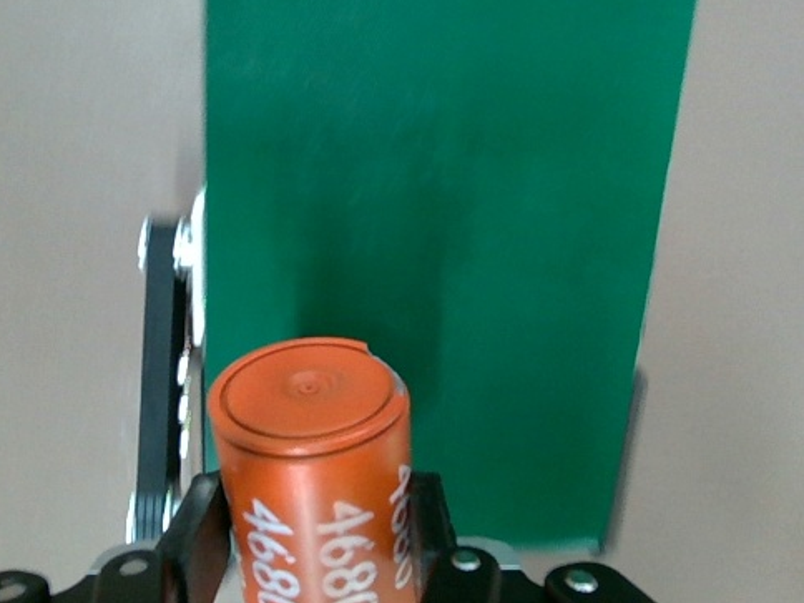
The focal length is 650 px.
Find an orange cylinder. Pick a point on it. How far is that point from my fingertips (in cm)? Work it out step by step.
Where the fingertips would meet: pixel (318, 508), depth: about 16.4 cm
Orange cylinder: pixel (308, 414), depth: about 13.4 cm
Forward = object depth - fingertip depth = 13.4 - 16.4 = -3.0 cm
Right of the fingertips: about 0.0 cm
Down from the fingertips: about -3.1 cm
Straight-line distance = sqrt(forward^2 + right^2 + down^2) = sqrt((-3.0)^2 + 0.0^2 + (-3.1)^2) = 4.3 cm
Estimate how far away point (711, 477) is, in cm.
31.7
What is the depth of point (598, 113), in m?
0.197
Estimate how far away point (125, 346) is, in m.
0.283
